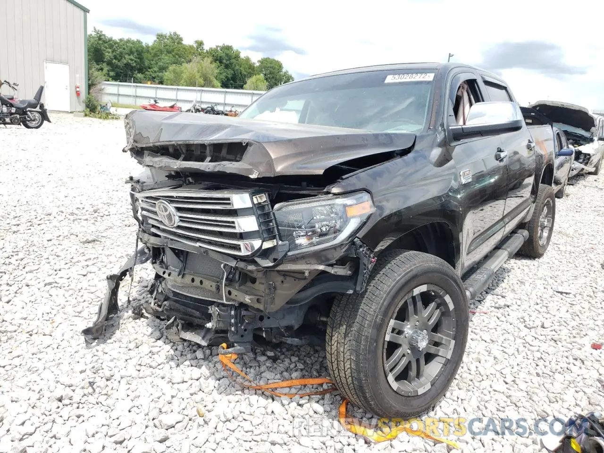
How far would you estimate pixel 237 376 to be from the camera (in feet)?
9.19

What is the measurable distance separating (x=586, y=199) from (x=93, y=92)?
2350cm

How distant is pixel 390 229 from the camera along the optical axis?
224cm

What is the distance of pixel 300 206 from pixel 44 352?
222 cm

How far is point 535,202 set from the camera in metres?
5.05

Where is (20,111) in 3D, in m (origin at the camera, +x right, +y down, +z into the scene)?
(-9.05, -3.71, 14.02)

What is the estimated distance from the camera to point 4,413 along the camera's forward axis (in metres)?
2.40

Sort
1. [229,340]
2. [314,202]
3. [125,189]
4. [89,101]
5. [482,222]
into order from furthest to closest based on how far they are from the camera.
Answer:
1. [89,101]
2. [125,189]
3. [482,222]
4. [229,340]
5. [314,202]

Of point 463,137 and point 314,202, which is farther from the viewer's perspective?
point 463,137

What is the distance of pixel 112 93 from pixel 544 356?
4283 centimetres

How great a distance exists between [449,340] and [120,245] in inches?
148

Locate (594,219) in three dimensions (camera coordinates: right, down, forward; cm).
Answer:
(538, -13, 803)

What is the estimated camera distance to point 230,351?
2463mm

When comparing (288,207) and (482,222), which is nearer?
(288,207)

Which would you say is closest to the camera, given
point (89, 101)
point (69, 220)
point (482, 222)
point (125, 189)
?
point (482, 222)

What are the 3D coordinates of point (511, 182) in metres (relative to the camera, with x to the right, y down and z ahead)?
(1.80, -0.37, 3.74)

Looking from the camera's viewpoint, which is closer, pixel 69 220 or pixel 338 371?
pixel 338 371

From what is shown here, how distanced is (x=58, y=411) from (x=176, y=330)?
79 centimetres

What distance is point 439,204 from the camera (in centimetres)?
255

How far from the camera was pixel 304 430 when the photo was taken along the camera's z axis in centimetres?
240

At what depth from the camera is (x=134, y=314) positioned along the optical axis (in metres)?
3.38

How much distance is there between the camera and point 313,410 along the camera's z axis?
2.54m

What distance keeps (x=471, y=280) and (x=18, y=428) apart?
3.01 m
